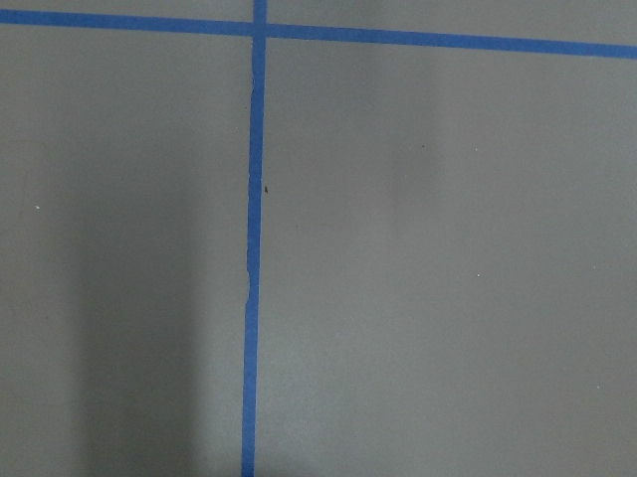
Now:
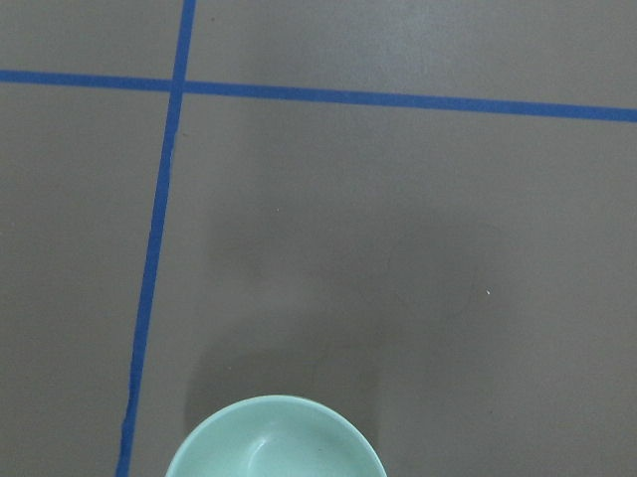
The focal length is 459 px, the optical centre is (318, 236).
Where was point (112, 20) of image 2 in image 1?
out of view
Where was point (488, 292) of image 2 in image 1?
[38, 192]
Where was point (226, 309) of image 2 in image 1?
out of view
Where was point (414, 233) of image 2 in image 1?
out of view
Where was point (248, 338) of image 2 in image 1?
out of view
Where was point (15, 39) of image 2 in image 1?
out of view
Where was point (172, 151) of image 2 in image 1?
out of view
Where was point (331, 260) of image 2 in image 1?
out of view
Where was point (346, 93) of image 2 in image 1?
out of view
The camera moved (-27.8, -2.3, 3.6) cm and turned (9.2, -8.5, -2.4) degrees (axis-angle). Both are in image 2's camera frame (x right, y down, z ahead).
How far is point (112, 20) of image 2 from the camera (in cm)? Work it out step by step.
Same point in image 1: out of view, so can't triangulate
Estimated depth ≈ 37.9 cm
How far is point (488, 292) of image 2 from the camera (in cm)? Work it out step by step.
Same point in image 1: (38, 192)
Lens distortion: small
Corrected for the turn = (38, 192) rotated by (-9.2, 8.5, 2.4) degrees = (126, 257)
Parallax in x = 126 - 488 = -362 px
Pixels from centre = 126 - 318 = -192 px
Depth = (focal length · move right - pixels from centre · move ahead) / parallax = (459 · (-27.8) - (-192) · 3.6) / (-362) = (-12760.2 - (-691.2)) / (-362) = -12069 / (-362) = 33.3 cm
